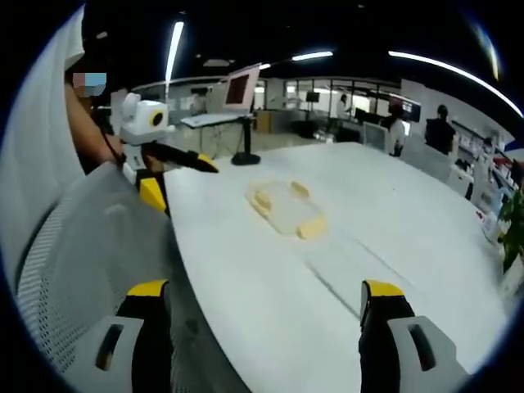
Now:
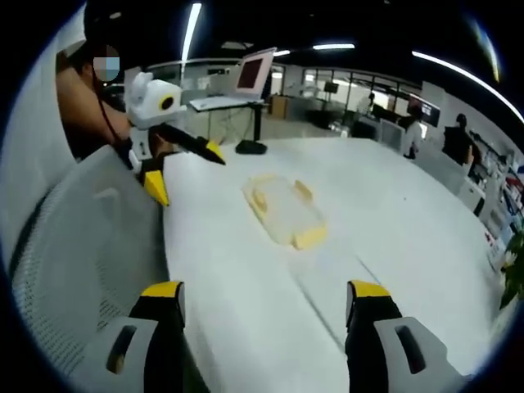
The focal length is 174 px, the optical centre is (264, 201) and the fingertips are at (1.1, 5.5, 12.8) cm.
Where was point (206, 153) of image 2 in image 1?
[199, 164]
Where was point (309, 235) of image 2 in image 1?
[311, 226]
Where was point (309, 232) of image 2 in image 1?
[310, 224]
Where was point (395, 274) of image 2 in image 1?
[397, 254]
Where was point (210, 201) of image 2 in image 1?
[214, 207]
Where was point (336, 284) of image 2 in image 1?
[344, 265]
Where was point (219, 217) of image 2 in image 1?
[226, 219]
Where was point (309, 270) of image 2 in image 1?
[316, 255]
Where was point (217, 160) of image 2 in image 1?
[210, 169]
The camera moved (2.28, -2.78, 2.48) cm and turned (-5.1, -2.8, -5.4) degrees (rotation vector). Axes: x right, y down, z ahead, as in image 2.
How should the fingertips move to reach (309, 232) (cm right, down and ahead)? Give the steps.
Match in image 1: (310, 224)
Lens distortion: small
With the camera's turn undone = (310, 224) rotated by (5.1, 2.8, 5.4) degrees = (317, 213)
Shift in y = 213 - 232 = -19 px
Pixels from centre = 213 - 201 = 12 px
Depth = (focal length * move down - pixels from centre * move ahead) / shift = (174 * (-2.78) - 12 * 2.48) / (-19) = (-483.72 - 29.76) / (-19) = -513.48 / (-19) = 27.0 cm
Right of the camera ≈ 7.2 cm
Down from the camera ≈ 5.1 cm
From the fingertips = (right, down, depth) - fingertips = (7.2, 5.1, 27.0) - (1.1, 5.5, 12.8) = (6.1, -0.4, 14.2) cm
Is that point where the fingertips would close? no
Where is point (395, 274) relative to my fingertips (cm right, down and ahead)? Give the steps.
Match in image 1: (397, 254)
Lens distortion: too large to triangulate
Depth by eye ≈ 20.7 cm
Right of the camera ≈ 21.5 cm
Down from the camera ≈ 12.1 cm
From the fingertips = (right, down, depth) - fingertips = (21.5, 12.1, 20.7) - (1.1, 5.5, 12.8) = (20.4, 6.6, 7.9) cm
Is that point where the fingertips would close? no
